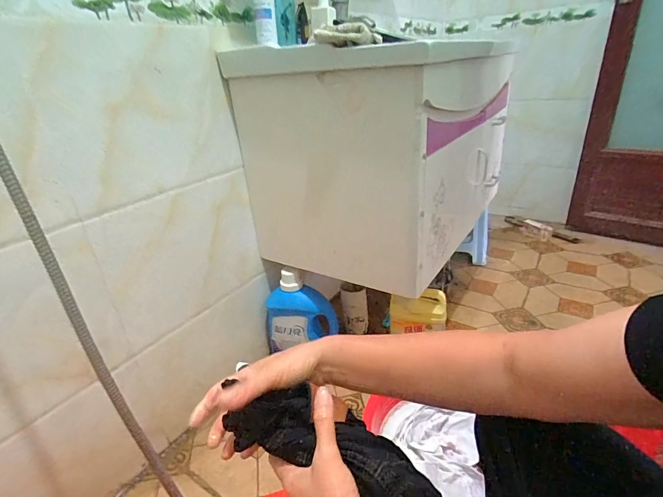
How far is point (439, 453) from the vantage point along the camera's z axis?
2.371 ft

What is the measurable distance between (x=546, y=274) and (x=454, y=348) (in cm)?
119.7

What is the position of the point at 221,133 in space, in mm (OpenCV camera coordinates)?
(-245, -255, 825)

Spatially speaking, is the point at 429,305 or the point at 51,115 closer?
the point at 51,115

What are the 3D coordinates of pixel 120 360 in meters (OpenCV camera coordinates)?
(-0.415, 0.220, 0.730)

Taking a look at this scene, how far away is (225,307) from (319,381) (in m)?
0.592

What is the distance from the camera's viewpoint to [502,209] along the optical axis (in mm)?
1877

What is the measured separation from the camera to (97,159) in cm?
62.6

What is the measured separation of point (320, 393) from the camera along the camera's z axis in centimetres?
37.4

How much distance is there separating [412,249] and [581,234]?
1.270 m

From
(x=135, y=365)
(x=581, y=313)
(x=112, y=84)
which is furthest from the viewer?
(x=581, y=313)

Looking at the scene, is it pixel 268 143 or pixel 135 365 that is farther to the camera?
pixel 268 143

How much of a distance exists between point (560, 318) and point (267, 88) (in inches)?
42.78

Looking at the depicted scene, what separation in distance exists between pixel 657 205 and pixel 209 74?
1674 millimetres

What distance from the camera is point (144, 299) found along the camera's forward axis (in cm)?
74.1

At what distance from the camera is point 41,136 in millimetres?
556

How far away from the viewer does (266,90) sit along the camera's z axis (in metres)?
0.769

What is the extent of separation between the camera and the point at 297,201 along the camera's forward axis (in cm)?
92.8

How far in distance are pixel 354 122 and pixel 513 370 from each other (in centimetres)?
53.1

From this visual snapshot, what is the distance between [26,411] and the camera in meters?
0.607

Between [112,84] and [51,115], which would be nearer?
[51,115]

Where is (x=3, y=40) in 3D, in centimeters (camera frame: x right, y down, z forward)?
(-44.2, -28.1, 50.1)

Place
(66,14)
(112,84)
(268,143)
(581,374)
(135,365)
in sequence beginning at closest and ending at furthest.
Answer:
(581,374), (66,14), (112,84), (135,365), (268,143)
